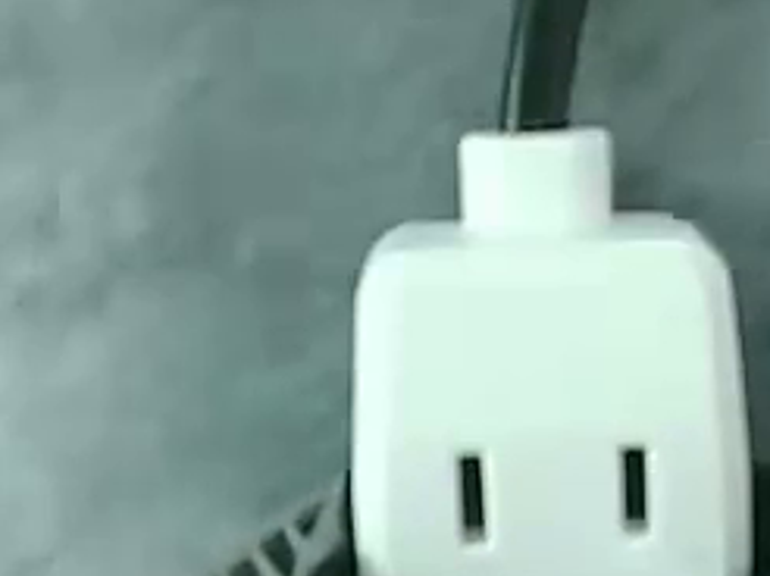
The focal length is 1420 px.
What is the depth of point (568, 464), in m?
0.096
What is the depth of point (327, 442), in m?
0.121
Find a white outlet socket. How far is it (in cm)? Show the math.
Pixel: (552, 399)
Endpoints: (356, 511), (746, 488)
Span in pixels = √((746 - 356)² + (511 - 488)²) = 391 px
Actual span ≈ 2.7 cm
Depth = focal length · actual span / span in pixels = 1420 · 2.7 / 391 = 9.8 cm
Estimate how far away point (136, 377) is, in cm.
11.9
